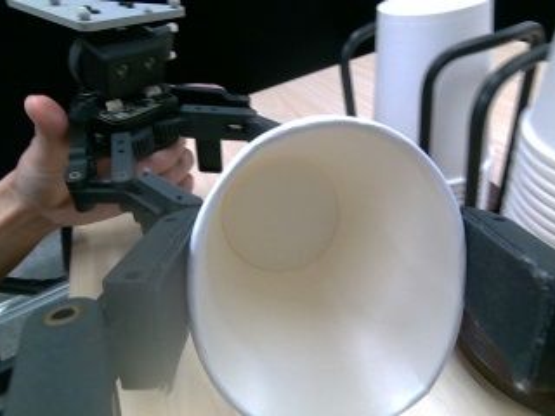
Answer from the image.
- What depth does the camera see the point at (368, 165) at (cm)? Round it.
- About 9 centimeters.
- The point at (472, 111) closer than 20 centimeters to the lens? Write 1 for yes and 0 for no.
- 1
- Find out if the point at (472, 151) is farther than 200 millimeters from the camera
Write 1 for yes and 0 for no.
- 0
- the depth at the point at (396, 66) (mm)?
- 186 millimeters.
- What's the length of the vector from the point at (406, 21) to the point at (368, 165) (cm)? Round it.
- They're about 12 centimeters apart.
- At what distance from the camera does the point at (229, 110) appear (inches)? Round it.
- Estimated at 10 inches.
